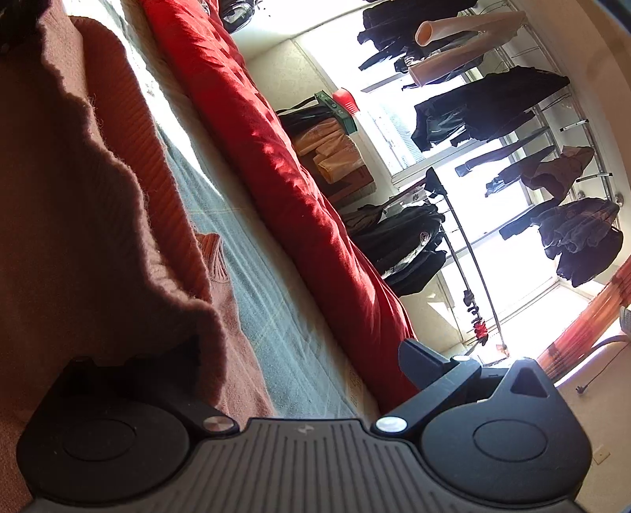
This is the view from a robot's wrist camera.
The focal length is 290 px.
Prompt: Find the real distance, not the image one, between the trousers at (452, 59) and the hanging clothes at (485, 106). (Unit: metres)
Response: 0.43

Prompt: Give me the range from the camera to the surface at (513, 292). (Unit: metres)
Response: 2.25

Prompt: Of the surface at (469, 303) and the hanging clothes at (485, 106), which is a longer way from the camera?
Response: surface at (469, 303)

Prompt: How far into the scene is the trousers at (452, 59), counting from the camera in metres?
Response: 1.30

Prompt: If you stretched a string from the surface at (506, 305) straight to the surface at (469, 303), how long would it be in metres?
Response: 0.62

